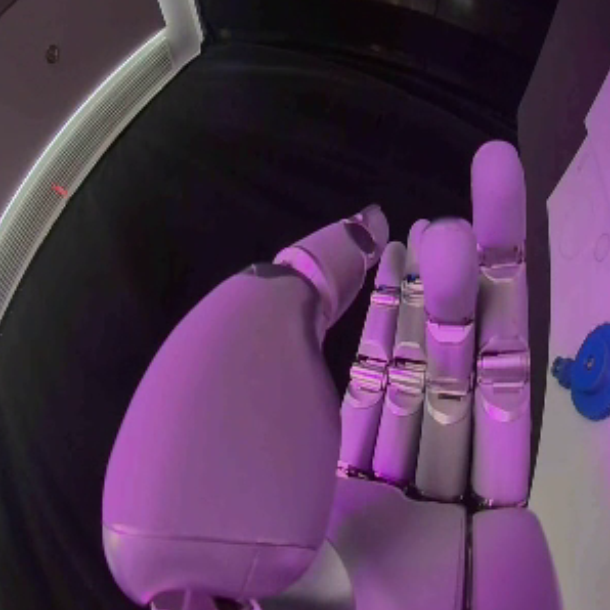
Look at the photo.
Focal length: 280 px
Nearer to camera: point (x=471, y=129), or point (x=561, y=293)? Reply in plain English.
point (x=561, y=293)

Range to point (x=162, y=252), in cm? Reply in plain English.
About 77.2 cm from the camera.

Measure how far point (x=568, y=346) and point (x=561, y=293) are from each other. Use cm. Reply in plain English.
The distance is about 6.1 cm.

Of point (x=338, y=62) and point (x=412, y=111), is the latter farther from the camera?
Nope

